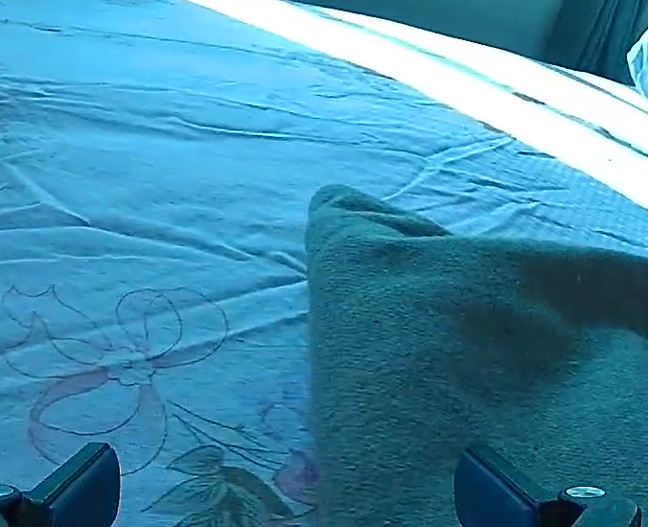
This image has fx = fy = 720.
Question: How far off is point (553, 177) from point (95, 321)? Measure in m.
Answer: 0.461 m.

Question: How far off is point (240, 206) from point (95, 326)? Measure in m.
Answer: 0.153 m.

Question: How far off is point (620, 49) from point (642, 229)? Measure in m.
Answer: 1.420 m.

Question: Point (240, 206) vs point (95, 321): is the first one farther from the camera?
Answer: Yes.

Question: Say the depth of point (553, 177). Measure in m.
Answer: 0.615 m.

